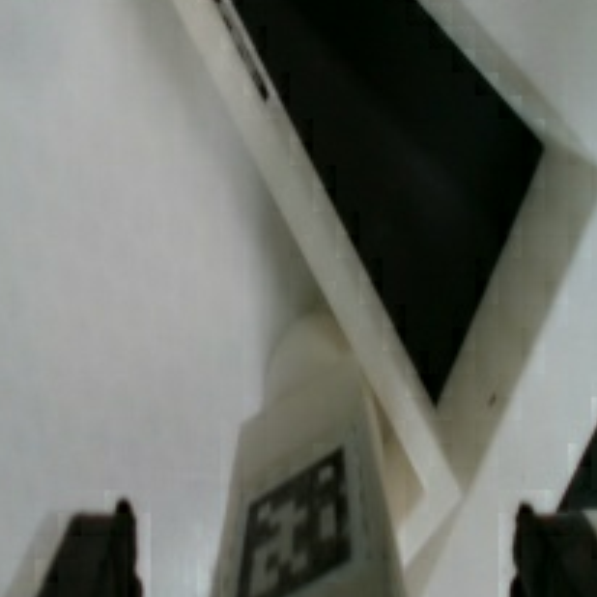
[request] What is the distance between the camera and the surface at (227,224)?
[reply] 12.9cm
[request] Give me the depth of the surface at (50,44).
[reply] 12.2cm
[request] Could you figure out which of the surface at (369,163) and the surface at (586,285) is farther away?
[reply] the surface at (369,163)
[request] Could you estimate how far the surface at (311,299) is from the camera?
[reply] 13.2cm
[request] i need the depth for the surface at (65,456)
[reply] 14.2cm
[request] Range to the surface at (583,360)?
[reply] 10.6cm
[request] Tell me the distance between the surface at (65,456) and the surface at (311,299).
[reply] 8.2cm
